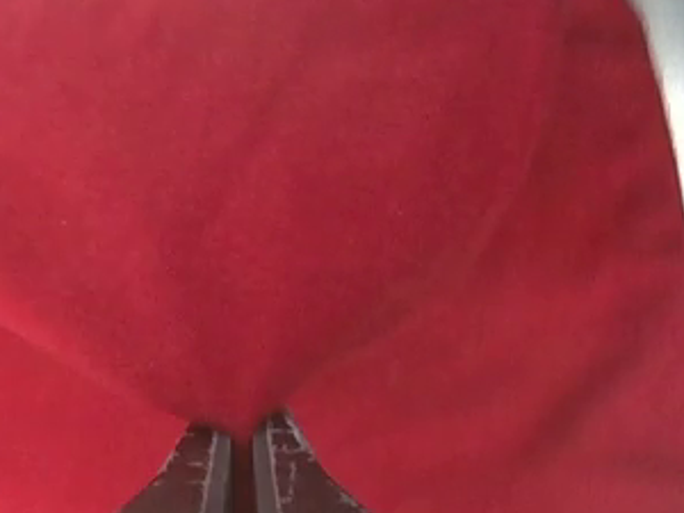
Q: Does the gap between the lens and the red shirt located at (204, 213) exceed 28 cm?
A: No
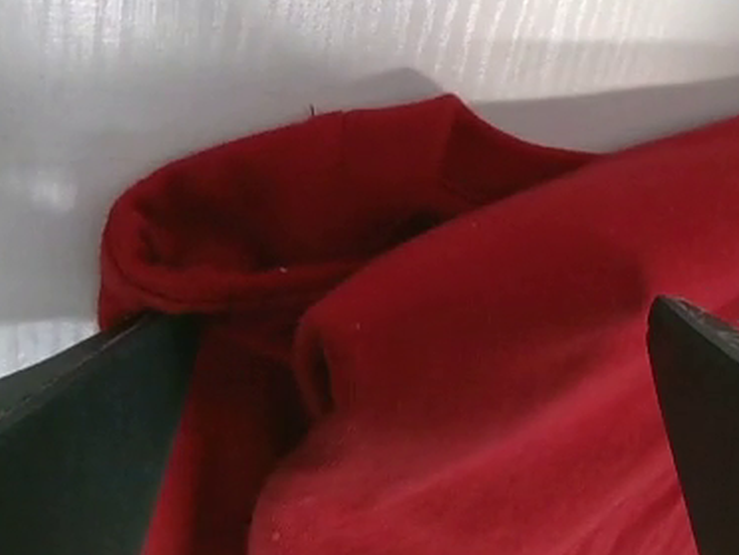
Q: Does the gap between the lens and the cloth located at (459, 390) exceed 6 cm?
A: Yes
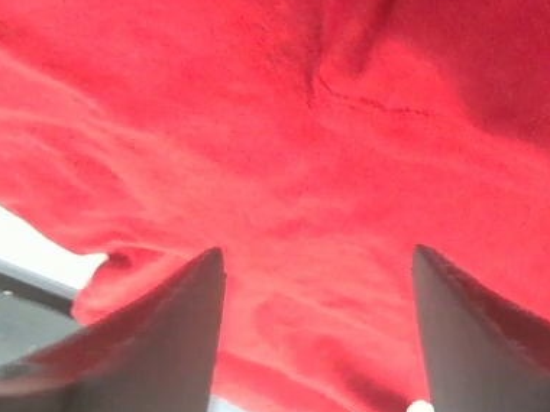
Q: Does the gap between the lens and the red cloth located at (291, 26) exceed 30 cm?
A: No
